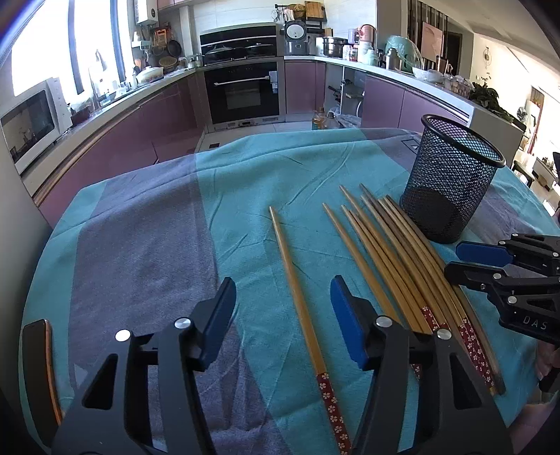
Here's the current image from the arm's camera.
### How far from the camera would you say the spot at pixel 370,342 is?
Maybe 2.7 inches.

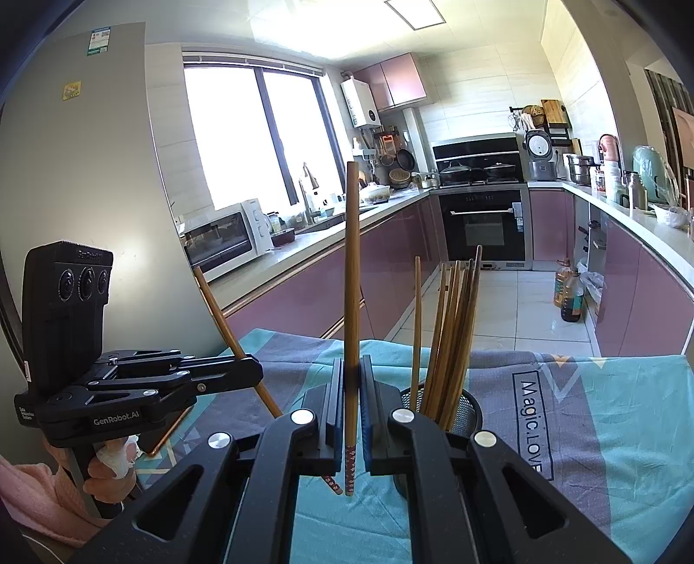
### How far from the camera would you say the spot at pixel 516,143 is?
Maybe 69.2 inches.

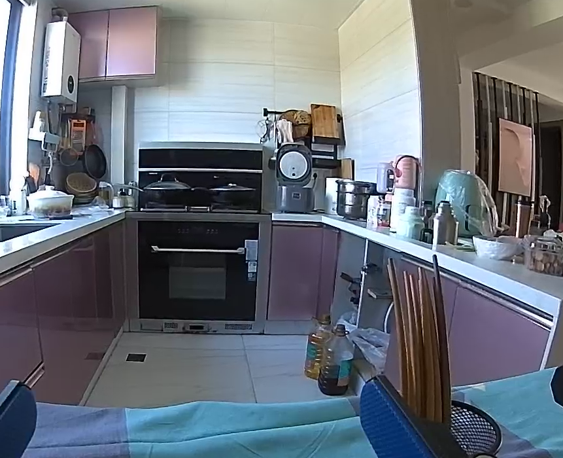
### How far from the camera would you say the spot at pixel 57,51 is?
Maybe 81.4 inches.

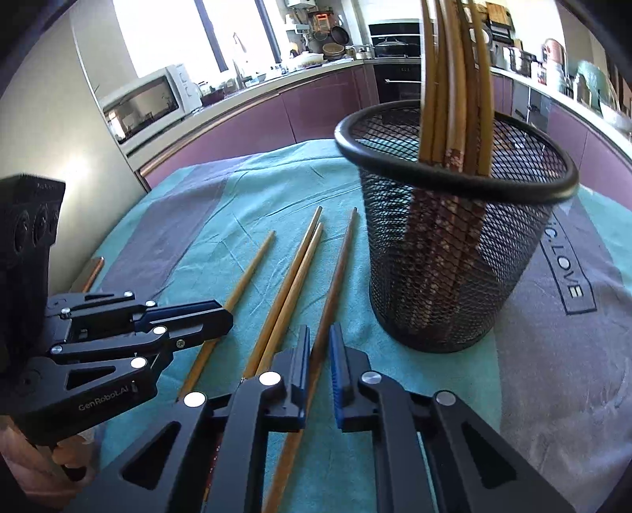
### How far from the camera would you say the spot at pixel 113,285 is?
Maybe 8.8 inches.

